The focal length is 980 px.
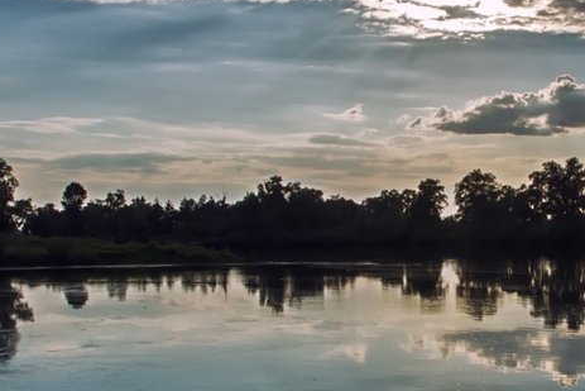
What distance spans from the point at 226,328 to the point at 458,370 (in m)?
12.0

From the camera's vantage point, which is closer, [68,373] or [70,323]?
[68,373]

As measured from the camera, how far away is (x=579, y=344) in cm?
2551

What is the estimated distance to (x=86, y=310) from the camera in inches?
1576

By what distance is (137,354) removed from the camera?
26106mm

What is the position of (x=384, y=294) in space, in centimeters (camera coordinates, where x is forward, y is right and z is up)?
(4692, 443, -475)

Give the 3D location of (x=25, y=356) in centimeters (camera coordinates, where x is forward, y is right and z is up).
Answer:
(2661, -688, -421)

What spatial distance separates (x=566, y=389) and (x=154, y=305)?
26165mm

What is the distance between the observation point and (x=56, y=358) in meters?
25.7

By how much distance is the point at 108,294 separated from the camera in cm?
4968

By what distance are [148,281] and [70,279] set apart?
7154 millimetres

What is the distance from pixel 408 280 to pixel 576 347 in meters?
33.7

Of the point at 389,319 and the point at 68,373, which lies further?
the point at 389,319

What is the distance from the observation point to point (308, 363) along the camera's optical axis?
77.6 ft

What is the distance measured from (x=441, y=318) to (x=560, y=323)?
14.6ft

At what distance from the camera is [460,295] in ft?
149

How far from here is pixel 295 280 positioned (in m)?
60.2

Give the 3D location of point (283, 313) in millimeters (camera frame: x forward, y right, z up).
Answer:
(37604, -314, -4488)

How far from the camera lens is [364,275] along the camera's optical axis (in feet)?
215

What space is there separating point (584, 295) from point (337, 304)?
11914 mm
